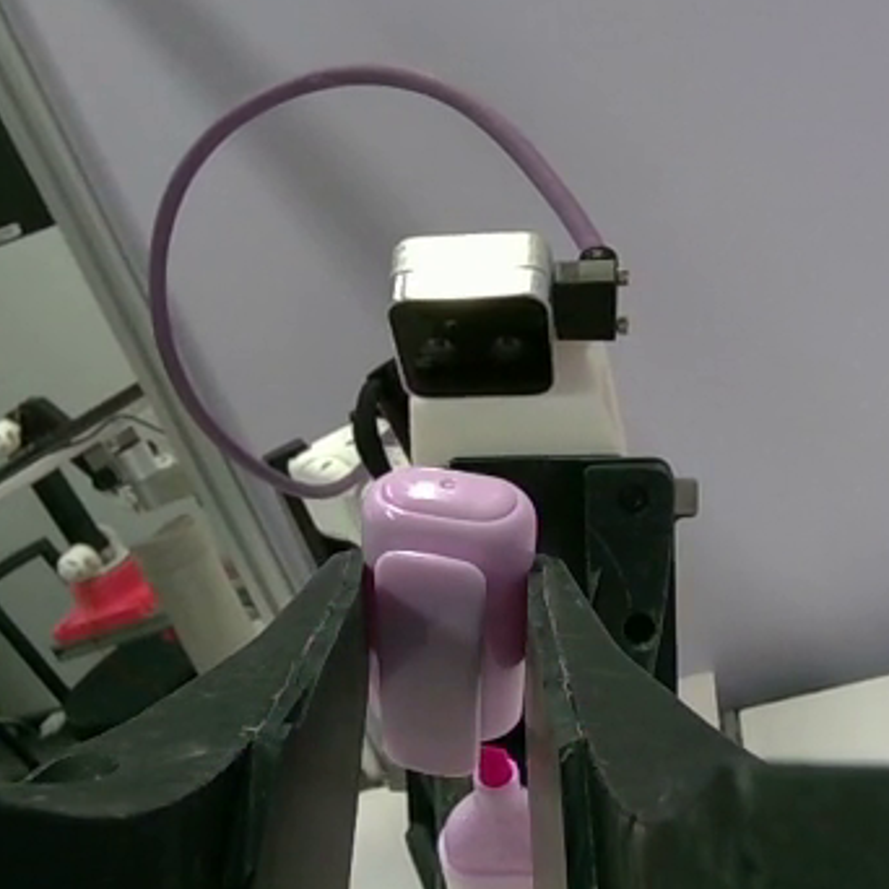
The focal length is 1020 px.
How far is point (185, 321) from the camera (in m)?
0.774
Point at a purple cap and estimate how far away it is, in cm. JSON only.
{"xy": [445, 534], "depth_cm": 13.2}
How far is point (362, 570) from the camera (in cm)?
13.8
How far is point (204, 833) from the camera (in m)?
0.063
